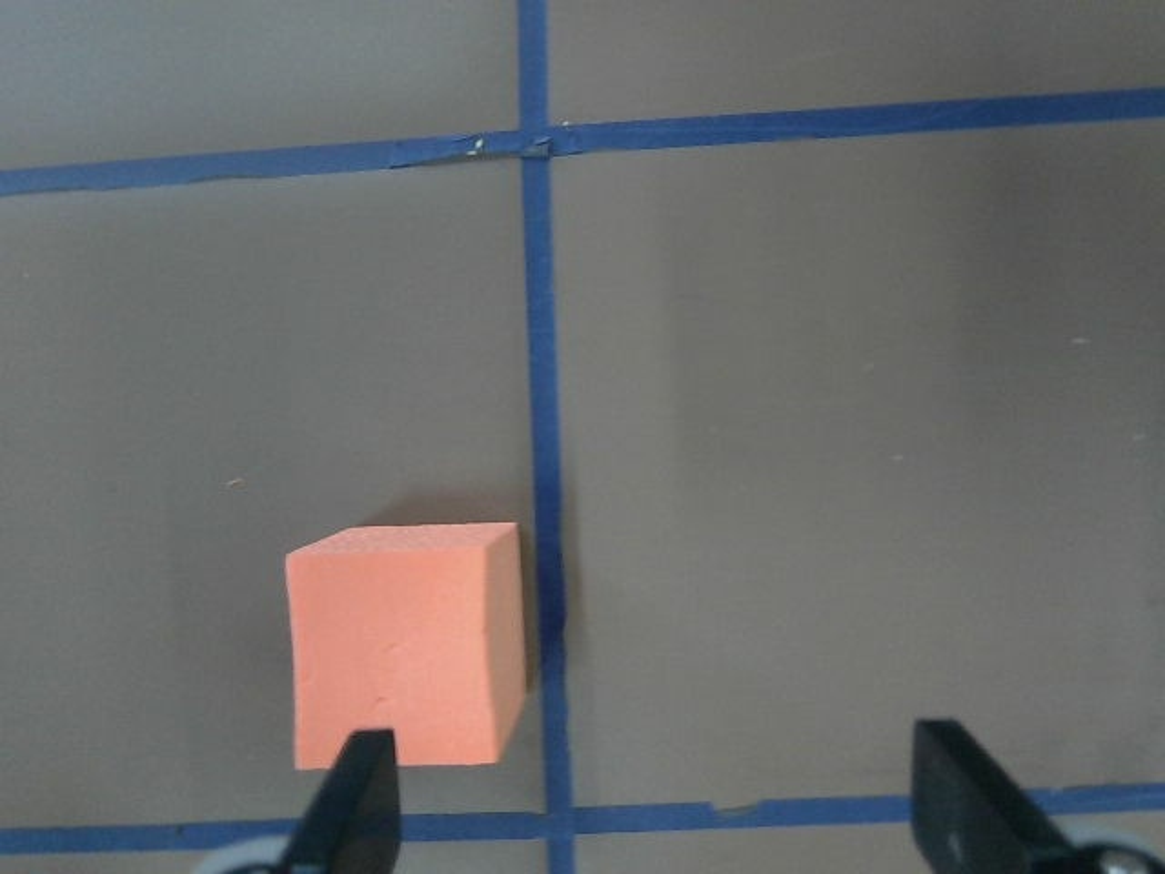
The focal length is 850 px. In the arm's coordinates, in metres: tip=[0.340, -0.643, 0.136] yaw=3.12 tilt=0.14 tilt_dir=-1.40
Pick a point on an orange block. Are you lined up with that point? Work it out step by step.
Orange block: at (406, 614)
Going straight down, the gripper lands at: (635, 617)
Error right in the picture ≈ -0.064 m
Error up in the picture ≈ 0.013 m
Picture right, in the arm's axes = (cos(yaw), sin(yaw)) = (cos(3.12), sin(3.12)) = (-1.000, 0.022)
Picture up, in the arm's axes = (-sin(yaw), cos(yaw)) = (-0.022, -1.000)
Move = error right × picture right + error up × picture up = -0.064 × (-1.000, 0.022) + 0.013 × (-0.022, -1.000) = (0.064, -0.014) m
New position = tip + move = (0.340, -0.643) + (0.064, -0.014) = (0.404, -0.657) m
Length of the move = √(0.064² + (-0.014)²) = 0.066 m
Lined up (within 0.02 m)? 0.066 ≥ 0.02, so no
